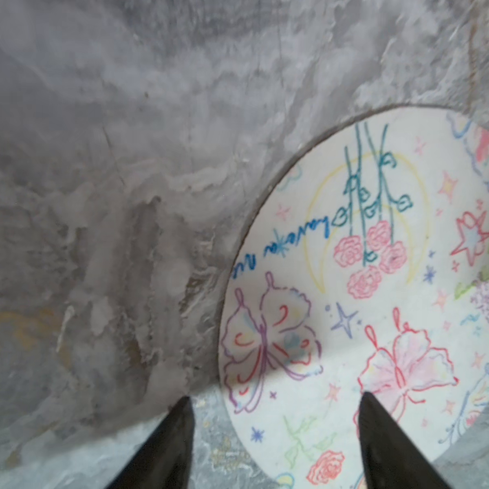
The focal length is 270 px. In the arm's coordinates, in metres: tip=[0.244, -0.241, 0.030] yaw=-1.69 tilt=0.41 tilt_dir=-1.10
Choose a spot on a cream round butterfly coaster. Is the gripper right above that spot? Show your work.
Cream round butterfly coaster: at (382, 276)
Going straight down, the gripper lands at: (265, 374)
Offset right in the picture ≈ 0.052 m
Offset up in the picture ≈ 0.032 m
Picture right, in the arm's axes = (cos(yaw), sin(yaw)) = (cos(-1.69), sin(-1.69)) = (-0.119, -0.993)
Picture up, in the arm's axes = (-sin(yaw), cos(yaw)) = (0.993, -0.119)
Move = offset right * picture right + offset up * picture up = 0.052 * (-0.119, -0.993) + 0.032 * (0.993, -0.119) = (0.026, -0.055) m
Goal = tip + move = (0.244, -0.241) + (0.026, -0.055) = (0.270, -0.296) m
Length of the move = sqrt(0.026^2 + (-0.055)^2) = 0.061 m
Lined up (within 0.02 m)? 0.061 >= 0.02, so no
